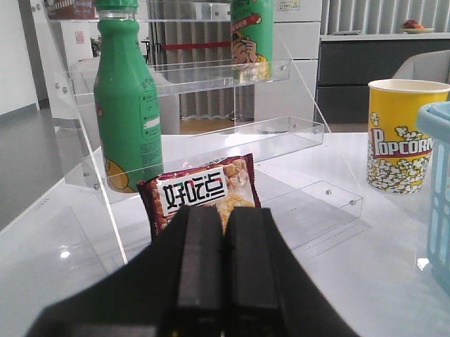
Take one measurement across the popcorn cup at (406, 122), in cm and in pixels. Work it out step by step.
Real span ~ 19.6 cm
Edges: (403, 193), (409, 80)
Span in the image = sqrt((409 - 403)**2 + (193 - 80)**2) = 113 px
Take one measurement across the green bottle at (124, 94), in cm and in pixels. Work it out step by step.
Real span ~ 6.3 cm
Edges: (95, 98), (156, 91)
Span in the image = sqrt((156 - 95)**2 + (98 - 91)**2) = 61 px
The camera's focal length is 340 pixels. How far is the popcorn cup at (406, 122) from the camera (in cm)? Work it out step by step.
Depth = focal length * real span / span in the image = 340 * 19.6 / 113 = 59.0 cm
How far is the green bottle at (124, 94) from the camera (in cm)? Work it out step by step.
Depth = focal length * real span / span in the image = 340 * 6.3 / 61 = 35.1 cm
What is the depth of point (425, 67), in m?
1.59
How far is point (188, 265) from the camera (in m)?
0.08
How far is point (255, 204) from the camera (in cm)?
41.6
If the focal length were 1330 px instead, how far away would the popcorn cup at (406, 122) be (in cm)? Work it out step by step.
Depth = focal length * real span / span in the image = 1330 * 19.6 / 113 = 230.7 cm
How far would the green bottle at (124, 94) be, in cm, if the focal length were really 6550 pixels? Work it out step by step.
Depth = focal length * real span / span in the image = 6550 * 6.3 / 61 = 676.5 cm
